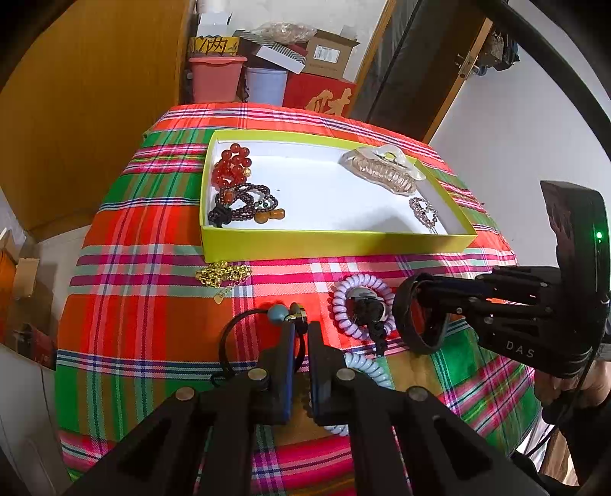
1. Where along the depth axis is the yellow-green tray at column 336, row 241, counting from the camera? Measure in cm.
16.2
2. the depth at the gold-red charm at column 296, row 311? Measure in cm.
13.4
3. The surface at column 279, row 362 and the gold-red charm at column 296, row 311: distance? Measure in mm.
51
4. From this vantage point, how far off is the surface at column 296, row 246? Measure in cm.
15.6
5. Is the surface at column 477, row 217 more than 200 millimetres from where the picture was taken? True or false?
True
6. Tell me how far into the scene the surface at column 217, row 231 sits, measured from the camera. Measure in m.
0.128
